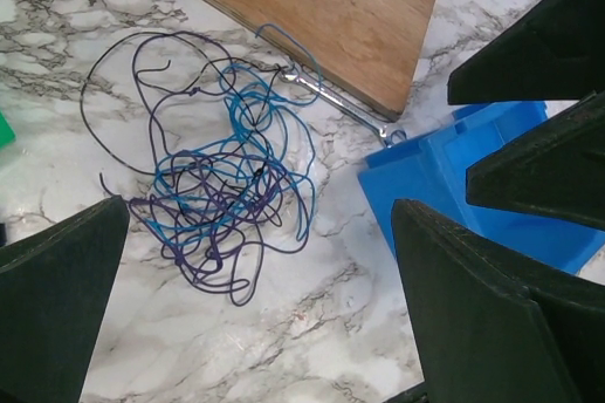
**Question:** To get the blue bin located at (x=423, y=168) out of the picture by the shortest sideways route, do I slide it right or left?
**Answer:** Right.

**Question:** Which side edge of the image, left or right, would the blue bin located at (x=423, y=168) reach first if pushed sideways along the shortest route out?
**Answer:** Right.

